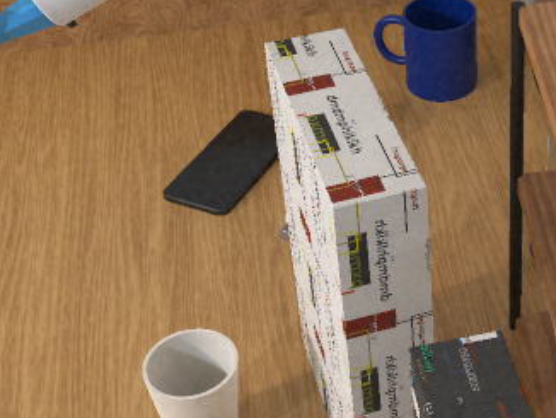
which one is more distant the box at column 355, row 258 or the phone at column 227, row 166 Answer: The phone
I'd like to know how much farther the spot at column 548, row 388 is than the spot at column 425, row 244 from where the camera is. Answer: 219 mm
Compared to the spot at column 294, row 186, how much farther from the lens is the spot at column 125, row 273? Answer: 277 mm
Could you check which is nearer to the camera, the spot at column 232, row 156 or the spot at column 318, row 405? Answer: The spot at column 318, row 405
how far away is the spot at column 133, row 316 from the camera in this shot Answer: 1152 mm
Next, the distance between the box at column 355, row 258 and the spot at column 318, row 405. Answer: 292 mm
